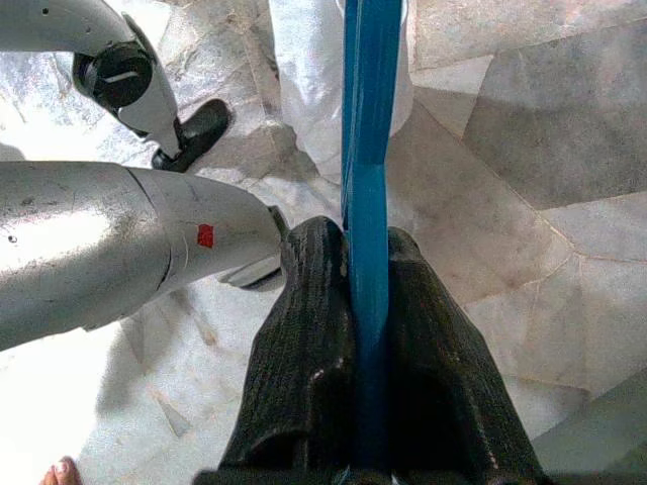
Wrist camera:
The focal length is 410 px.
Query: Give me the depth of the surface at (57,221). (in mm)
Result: I'd estimate 188 millimetres.
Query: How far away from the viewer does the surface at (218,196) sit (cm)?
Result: I'd estimate 30.4 centimetres.
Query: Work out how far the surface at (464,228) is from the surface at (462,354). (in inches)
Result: roughly 28.3 inches
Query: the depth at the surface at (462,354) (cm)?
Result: It's roughly 6.0 centimetres from the lens.
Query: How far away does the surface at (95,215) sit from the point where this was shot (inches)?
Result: 8.0 inches or so.
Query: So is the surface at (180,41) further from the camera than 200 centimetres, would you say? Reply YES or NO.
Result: NO
